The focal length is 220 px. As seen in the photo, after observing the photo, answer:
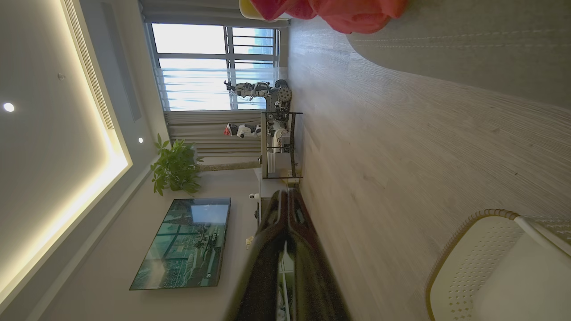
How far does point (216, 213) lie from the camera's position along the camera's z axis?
2838 millimetres

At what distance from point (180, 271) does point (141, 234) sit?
87.1 centimetres

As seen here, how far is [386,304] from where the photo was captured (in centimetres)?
90.7

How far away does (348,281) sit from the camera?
132.5 cm

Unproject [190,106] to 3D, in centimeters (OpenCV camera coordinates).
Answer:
(-167.0, -94.5, 393.2)

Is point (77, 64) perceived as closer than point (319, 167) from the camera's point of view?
No

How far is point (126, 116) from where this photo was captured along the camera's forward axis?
336.3cm

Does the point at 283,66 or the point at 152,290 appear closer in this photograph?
the point at 152,290

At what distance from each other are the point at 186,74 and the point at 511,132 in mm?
4148

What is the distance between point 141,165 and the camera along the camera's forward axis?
3694 mm

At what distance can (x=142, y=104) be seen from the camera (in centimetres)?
371.5

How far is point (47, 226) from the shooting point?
2230mm

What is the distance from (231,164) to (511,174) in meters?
3.126

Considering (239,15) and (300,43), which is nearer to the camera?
(300,43)

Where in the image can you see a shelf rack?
(279, 142)

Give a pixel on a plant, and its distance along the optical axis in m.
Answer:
(175,166), 3.532 m

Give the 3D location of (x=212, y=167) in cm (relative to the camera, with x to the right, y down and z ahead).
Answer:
(-110.4, 11.5, 337.7)

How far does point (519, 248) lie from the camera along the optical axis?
1.113 feet

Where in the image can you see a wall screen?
[187, 240]

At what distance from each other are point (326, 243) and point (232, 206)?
1542mm
